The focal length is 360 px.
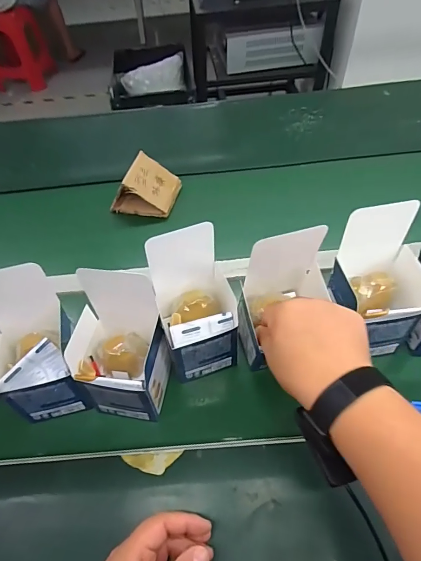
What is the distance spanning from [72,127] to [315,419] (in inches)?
41.63

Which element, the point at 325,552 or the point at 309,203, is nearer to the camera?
the point at 325,552

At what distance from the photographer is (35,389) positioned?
0.383 m

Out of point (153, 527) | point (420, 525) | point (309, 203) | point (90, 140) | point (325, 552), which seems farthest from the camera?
point (90, 140)

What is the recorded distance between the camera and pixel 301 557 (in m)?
0.344

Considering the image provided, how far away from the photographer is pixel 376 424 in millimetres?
262

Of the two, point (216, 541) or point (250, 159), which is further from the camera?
point (250, 159)

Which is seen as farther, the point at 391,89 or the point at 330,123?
the point at 391,89

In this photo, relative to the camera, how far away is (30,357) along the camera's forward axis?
0.384 meters

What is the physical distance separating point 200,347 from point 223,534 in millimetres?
194

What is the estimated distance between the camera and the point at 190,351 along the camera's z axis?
42.1 centimetres

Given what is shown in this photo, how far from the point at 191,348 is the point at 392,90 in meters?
0.908

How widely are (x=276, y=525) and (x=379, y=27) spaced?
2167 millimetres

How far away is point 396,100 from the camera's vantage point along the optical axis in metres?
0.891

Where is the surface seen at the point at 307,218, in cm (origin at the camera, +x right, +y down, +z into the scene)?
(24.7, -15.7, 95.4)

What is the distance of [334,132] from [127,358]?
2.361ft

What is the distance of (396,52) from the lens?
75.86 inches

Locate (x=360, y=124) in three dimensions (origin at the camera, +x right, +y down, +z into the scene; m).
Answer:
(0.336, -0.349, 0.854)

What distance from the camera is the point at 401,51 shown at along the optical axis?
1924 mm

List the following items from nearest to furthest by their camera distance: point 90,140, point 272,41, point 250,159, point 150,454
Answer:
point 150,454 → point 250,159 → point 90,140 → point 272,41

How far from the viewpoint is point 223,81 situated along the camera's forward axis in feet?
6.832

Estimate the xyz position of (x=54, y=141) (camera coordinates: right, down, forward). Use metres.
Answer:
(-0.437, -0.386, 1.016)

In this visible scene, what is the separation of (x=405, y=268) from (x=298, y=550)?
335 millimetres
